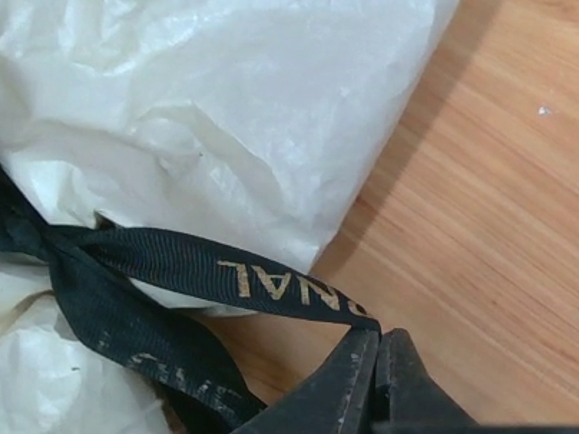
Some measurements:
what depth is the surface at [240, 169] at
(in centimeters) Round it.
It's about 16 centimeters away.
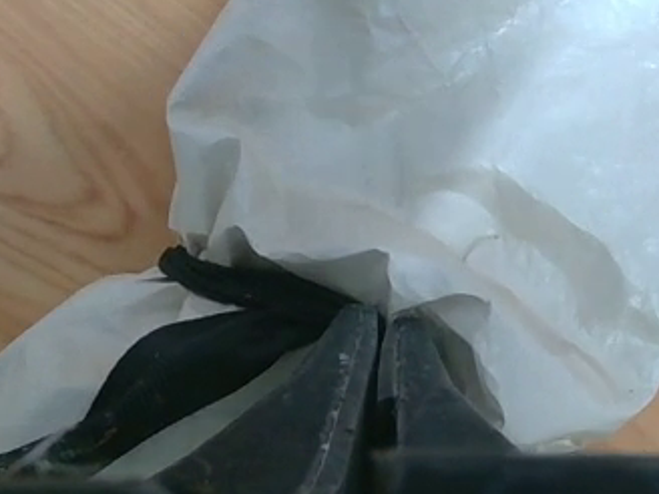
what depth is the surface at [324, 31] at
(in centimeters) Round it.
It's about 15 centimeters away.
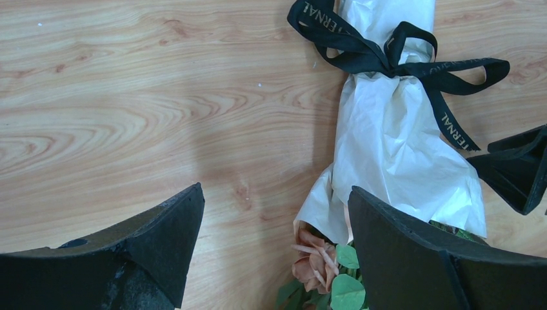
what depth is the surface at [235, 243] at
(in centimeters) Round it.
It's about 29 centimeters away.
